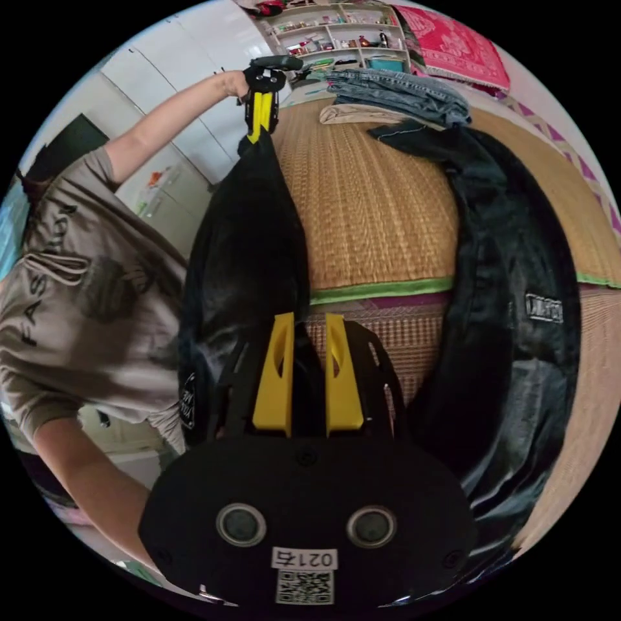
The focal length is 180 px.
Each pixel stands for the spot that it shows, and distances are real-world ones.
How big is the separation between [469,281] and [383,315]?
0.133 metres

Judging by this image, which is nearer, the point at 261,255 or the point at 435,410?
the point at 435,410

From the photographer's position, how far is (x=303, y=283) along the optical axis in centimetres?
26.0

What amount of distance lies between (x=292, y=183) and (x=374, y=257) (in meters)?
0.261

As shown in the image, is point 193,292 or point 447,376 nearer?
point 447,376

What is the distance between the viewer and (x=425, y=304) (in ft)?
0.724

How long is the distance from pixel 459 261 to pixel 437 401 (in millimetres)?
192

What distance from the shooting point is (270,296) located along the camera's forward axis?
10.22 inches

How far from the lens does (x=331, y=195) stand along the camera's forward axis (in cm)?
30.3

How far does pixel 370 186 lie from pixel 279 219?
7.19 inches

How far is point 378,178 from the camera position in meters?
0.284

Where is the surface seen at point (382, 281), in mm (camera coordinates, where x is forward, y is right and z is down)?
(246, 99, -48)

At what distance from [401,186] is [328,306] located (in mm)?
265

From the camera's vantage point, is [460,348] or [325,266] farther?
[325,266]

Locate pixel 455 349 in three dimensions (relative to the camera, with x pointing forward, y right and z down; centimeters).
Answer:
(18.2, 17.4, 4.2)

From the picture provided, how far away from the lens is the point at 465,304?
0.189m

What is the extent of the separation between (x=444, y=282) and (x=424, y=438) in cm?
20.5

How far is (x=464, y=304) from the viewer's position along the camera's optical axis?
0.621 feet

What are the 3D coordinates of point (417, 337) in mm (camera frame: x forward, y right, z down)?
(217, 138, 29)

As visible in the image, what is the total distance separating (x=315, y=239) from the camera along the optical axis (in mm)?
292

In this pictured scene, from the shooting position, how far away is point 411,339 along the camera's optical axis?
8.64 inches
